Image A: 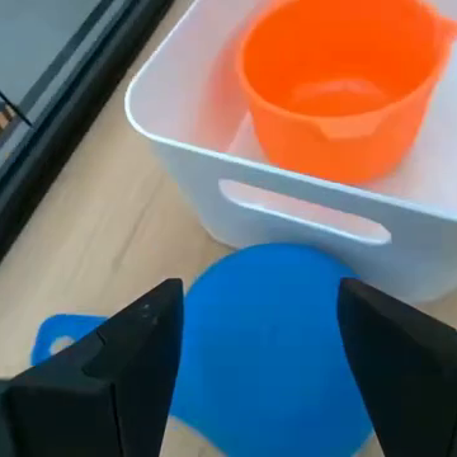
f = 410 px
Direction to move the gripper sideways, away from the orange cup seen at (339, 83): left.
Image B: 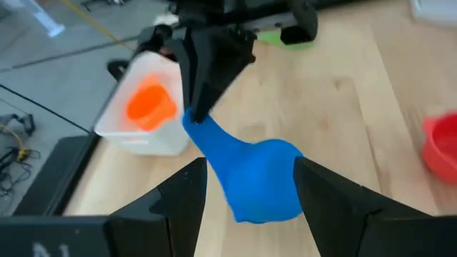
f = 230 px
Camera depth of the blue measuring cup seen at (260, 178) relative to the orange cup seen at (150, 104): closer.
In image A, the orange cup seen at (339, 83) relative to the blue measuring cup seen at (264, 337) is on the right.
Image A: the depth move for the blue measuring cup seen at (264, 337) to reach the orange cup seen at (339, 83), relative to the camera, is farther
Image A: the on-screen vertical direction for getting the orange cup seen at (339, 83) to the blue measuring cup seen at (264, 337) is down
